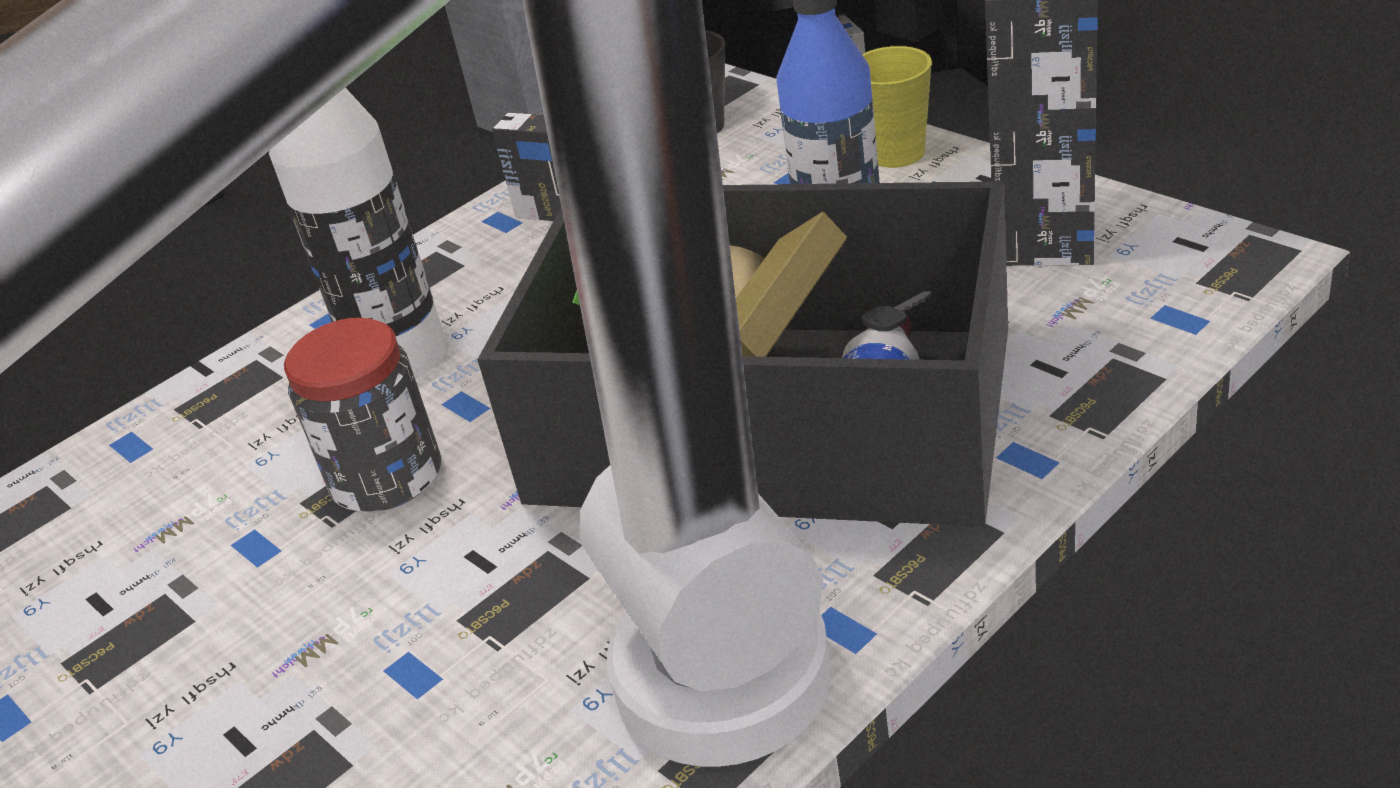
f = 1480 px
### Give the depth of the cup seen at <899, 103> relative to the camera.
1.193 m

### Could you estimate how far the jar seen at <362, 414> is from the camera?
0.934 m

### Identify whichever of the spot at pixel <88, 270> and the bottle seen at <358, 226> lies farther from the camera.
the bottle seen at <358, 226>

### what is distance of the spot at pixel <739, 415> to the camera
0.693 m

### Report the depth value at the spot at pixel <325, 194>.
1.002 m

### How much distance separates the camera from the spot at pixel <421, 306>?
1.085 m

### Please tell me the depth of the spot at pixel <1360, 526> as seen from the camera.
1.766 m

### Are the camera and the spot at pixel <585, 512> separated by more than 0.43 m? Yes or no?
yes

